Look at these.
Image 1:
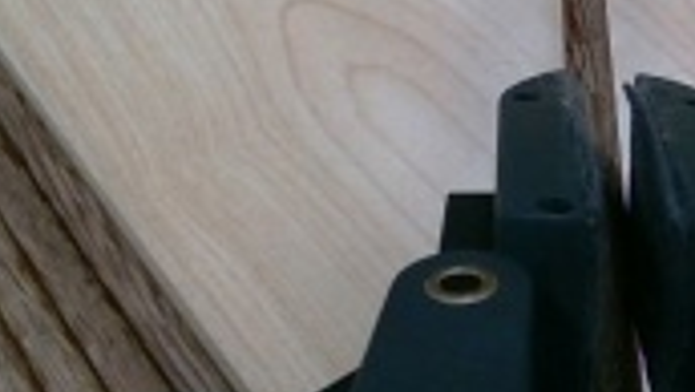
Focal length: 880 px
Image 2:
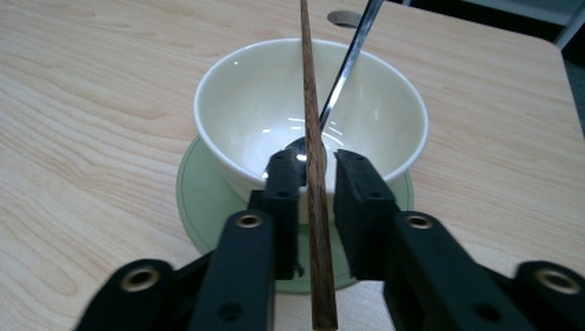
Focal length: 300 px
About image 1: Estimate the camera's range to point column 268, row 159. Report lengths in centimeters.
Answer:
15.7
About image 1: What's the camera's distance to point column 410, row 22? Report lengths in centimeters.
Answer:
16.7
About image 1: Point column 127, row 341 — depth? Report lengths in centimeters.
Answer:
14.4
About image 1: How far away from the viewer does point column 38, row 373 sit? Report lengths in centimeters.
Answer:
14.4
